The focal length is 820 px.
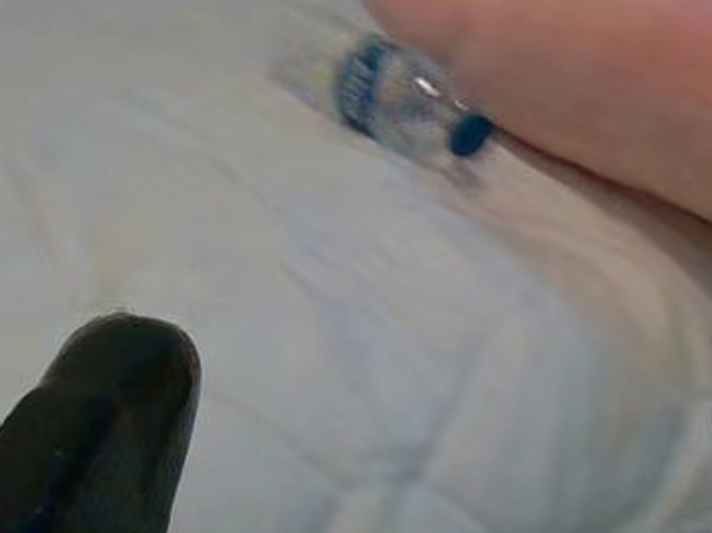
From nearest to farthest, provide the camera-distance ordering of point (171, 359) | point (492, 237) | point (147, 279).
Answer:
point (171, 359)
point (147, 279)
point (492, 237)

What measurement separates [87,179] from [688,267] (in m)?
0.33

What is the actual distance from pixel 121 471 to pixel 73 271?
30.9 cm

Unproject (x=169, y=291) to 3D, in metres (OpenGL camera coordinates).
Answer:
(-0.081, -0.012, -0.361)

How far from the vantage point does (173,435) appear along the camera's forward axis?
0.09m

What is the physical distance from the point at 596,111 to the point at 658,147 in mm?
50

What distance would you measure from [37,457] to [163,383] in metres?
0.02

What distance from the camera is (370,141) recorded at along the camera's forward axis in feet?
1.74

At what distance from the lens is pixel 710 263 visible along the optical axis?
451 millimetres

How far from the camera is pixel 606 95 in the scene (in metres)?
0.48

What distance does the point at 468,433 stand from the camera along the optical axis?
332 millimetres

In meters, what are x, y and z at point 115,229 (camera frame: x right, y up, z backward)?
(-0.116, 0.017, -0.400)

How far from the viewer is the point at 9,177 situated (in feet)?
1.42

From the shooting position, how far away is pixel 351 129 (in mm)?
544

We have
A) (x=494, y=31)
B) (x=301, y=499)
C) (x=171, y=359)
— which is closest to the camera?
(x=171, y=359)

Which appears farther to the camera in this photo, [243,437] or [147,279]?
[147,279]

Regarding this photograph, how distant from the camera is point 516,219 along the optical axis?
466mm

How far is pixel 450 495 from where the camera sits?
1.025ft

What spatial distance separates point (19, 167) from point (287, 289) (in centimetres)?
17.4

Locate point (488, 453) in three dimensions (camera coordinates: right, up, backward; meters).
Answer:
(0.054, -0.077, -0.328)

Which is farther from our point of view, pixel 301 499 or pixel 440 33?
pixel 440 33

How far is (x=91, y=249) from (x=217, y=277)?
0.199ft

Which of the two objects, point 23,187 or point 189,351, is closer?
point 189,351
